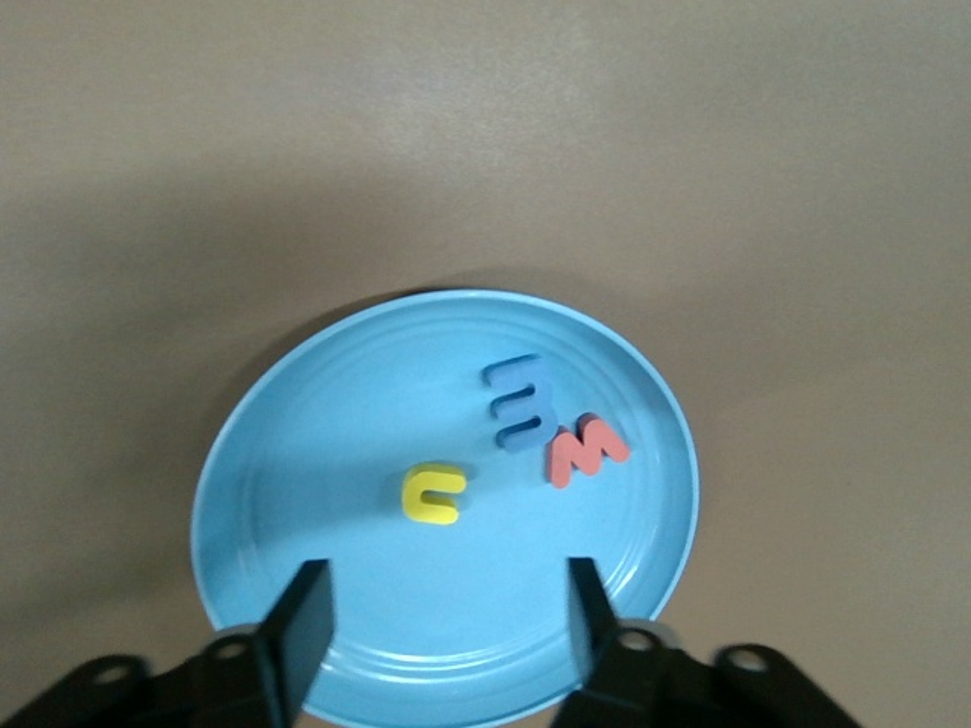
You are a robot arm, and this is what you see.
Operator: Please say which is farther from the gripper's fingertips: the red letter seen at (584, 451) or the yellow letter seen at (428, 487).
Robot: The red letter.
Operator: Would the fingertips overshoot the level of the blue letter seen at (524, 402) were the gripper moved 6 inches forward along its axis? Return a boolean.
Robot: True
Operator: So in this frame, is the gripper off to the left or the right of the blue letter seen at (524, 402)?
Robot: Left.
